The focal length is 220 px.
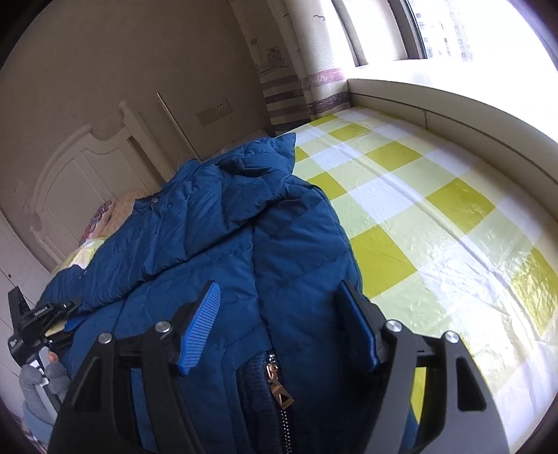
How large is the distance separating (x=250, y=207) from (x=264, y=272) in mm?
67

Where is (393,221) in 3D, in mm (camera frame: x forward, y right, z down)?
(161, 94, -8)

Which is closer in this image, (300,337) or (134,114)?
(300,337)

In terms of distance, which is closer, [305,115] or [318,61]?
[318,61]

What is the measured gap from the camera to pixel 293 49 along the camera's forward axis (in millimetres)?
325

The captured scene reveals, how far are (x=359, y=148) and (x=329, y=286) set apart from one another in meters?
0.210

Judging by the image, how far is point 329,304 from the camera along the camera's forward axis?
11.5 cm

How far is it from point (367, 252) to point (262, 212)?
0.318 feet

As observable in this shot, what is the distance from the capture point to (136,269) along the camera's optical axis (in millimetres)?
220

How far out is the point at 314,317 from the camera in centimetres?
11.2

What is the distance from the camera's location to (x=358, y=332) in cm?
8.0

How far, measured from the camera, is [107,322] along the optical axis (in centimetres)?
18.3

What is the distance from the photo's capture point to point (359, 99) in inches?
14.45

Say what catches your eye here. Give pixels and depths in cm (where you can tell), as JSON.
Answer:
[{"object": "checked bed sheet", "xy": [435, 209], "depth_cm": 14.9}, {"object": "white headboard", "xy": [76, 174]}, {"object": "bright window", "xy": [435, 27]}, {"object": "big blue padded jacket", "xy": [209, 227], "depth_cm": 21.2}, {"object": "patterned pillow", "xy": [101, 217], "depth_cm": 89.9}, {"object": "padded ledge", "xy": [453, 115]}]

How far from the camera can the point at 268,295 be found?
0.441 ft

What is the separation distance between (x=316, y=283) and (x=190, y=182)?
267 mm

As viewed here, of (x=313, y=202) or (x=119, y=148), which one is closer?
(x=313, y=202)

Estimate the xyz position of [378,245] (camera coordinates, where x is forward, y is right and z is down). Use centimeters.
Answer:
(15.2, 7.6, 1.1)
